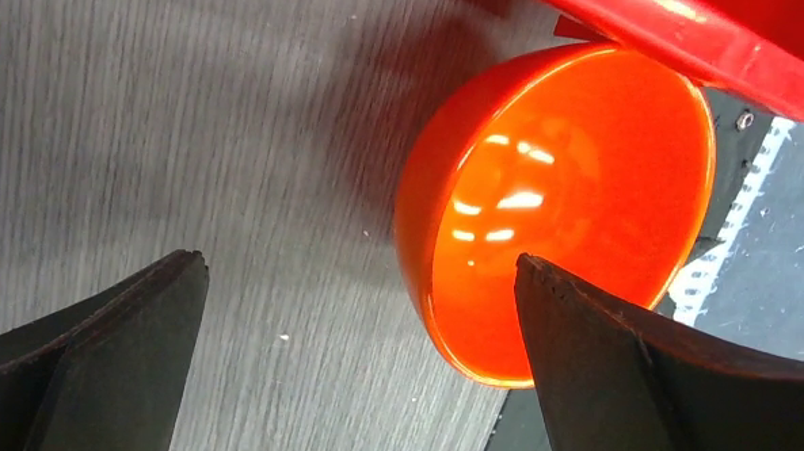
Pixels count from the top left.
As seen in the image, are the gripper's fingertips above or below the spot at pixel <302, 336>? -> above
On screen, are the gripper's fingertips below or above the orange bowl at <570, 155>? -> below
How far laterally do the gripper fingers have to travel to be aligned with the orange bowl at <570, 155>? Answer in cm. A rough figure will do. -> 7 centimetres to the right
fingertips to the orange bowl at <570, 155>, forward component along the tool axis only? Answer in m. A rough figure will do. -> 0.05 metres
